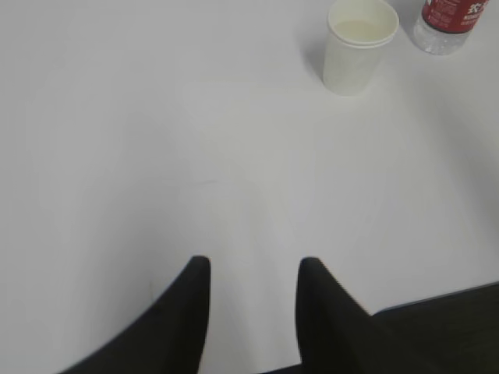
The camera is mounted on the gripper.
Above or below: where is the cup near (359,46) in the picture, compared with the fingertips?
Above
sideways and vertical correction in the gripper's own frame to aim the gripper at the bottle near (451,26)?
Right 219 millimetres; up 72 millimetres
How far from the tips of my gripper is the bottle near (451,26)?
428 millimetres
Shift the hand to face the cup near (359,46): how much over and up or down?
Right 99 millimetres; up 55 millimetres
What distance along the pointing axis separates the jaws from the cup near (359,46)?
284 millimetres
